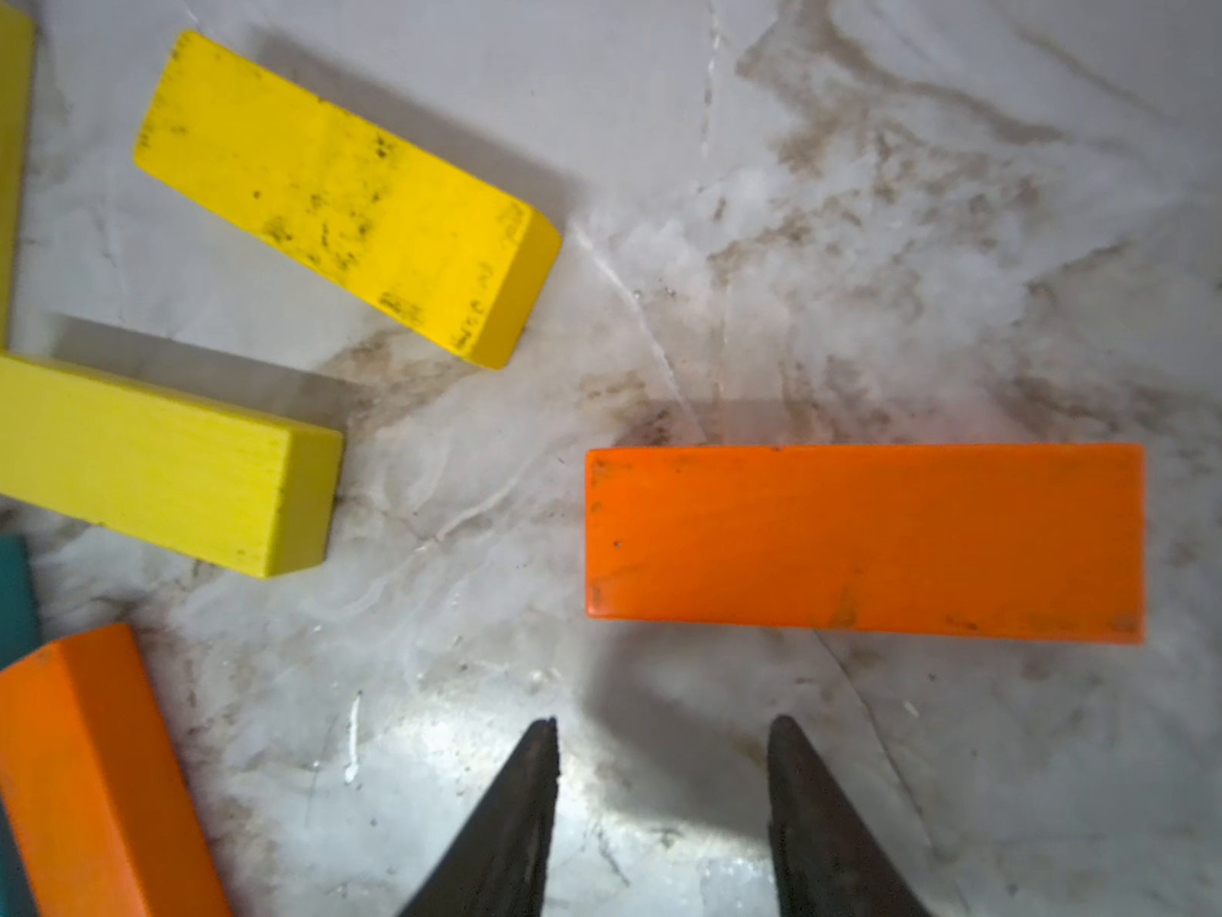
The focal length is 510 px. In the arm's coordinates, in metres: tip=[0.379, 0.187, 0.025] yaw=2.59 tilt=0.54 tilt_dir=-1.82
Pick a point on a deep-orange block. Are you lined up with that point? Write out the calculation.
Deep-orange block: at (912, 539)
Going straight down, the gripper lands at: (674, 730)
Gap right in the picture ≈ 0.042 m
Gap up in the picture ≈ 0.037 m
Picture right, in the arm's axes = (cos(yaw), sin(yaw)) = (cos(2.59), sin(2.59)) = (-0.852, 0.524)
Picture up, in the arm's axes = (-sin(yaw), cos(yaw)) = (-0.524, -0.852)
Move = gap right × picture right + gap up × picture up = 0.042 × (-0.852, 0.524) + 0.037 × (-0.524, -0.852) = (-0.055, -0.010) m
Goal = tip + move = (0.379, 0.187) + (-0.055, -0.010) = (0.324, 0.177) m
Length of the move = √((-0.055)² + (-0.010)²) = 0.056 m
Lined up (within 0.02 m)? 0.056 ≥ 0.02, so no
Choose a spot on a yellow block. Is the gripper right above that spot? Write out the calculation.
Yellow block: at (408, 231)
Going straight down, the gripper lands at: (674, 730)
Gap right in the picture ≈ -0.050 m
Gap up in the picture ≈ 0.091 m
Picture right, in the arm's axes = (cos(yaw), sin(yaw)) = (cos(2.59), sin(2.59)) = (-0.852, 0.524)
Picture up, in the arm's axes = (-sin(yaw), cos(yaw)) = (-0.524, -0.852)
Move = gap right × picture right + gap up × picture up = -0.050 × (-0.852, 0.524) + 0.091 × (-0.524, -0.852) = (-0.005, -0.104) m
Goal = tip + move = (0.379, 0.187) + (-0.005, -0.104) = (0.374, 0.083) m
Length of the move = √((-0.005)² + (-0.104)²) = 0.104 m
Lined up (within 0.02 m)? 0.104 ≥ 0.02, so no
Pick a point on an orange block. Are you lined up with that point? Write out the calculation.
Orange block: at (92, 788)
Going straight down, the gripper lands at: (674, 730)
Gap right in the picture ≈ -0.126 m
Gap up in the picture ≈ -0.018 m
Picture right, in the arm's axes = (cos(yaw), sin(yaw)) = (cos(2.59), sin(2.59)) = (-0.852, 0.524)
Picture up, in the arm's axes = (-sin(yaw), cos(yaw)) = (-0.524, -0.852)
Move = gap right × picture right + gap up × picture up = -0.126 × (-0.852, 0.524) + (-0.018) × (-0.524, -0.852) = (0.117, -0.051) m
Goal = tip + move = (0.379, 0.187) + (0.117, -0.051) = (0.496, 0.136) m
Length of the move = √(0.117² + (-0.051)²) = 0.128 m
Lined up (within 0.02 m)? 0.128 ≥ 0.02, so no
